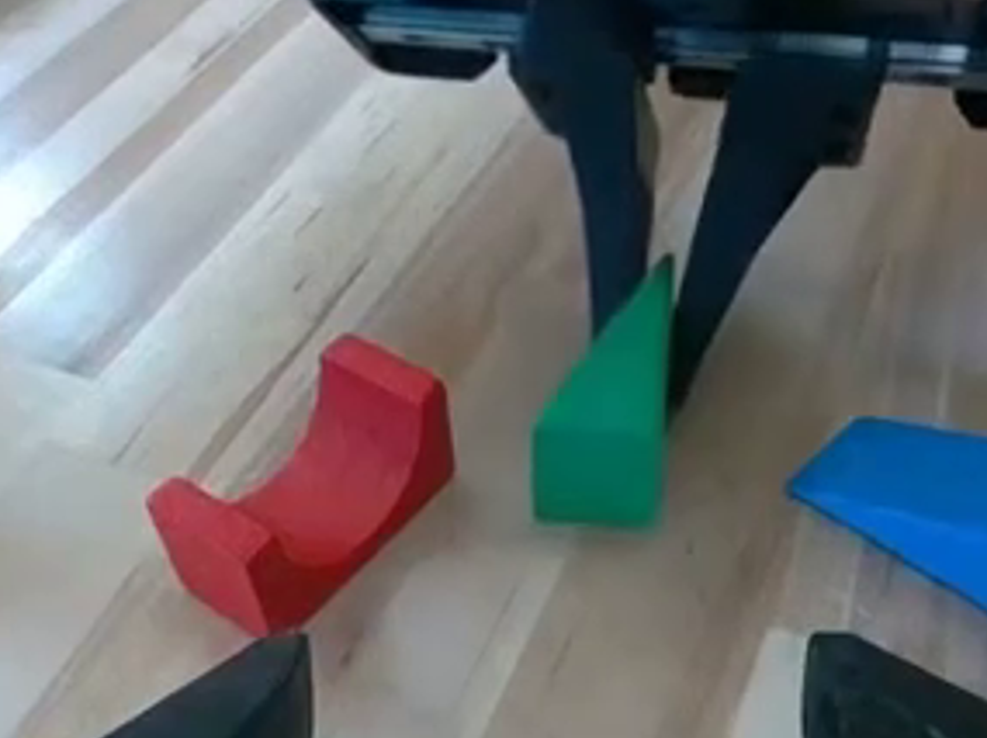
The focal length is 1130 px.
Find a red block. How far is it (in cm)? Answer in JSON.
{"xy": [271, 549], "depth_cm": 21.3}
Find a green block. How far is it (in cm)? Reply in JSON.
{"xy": [604, 420], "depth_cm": 22.6}
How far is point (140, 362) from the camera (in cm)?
29.2
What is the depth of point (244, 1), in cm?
42.4
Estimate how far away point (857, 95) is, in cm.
22.6
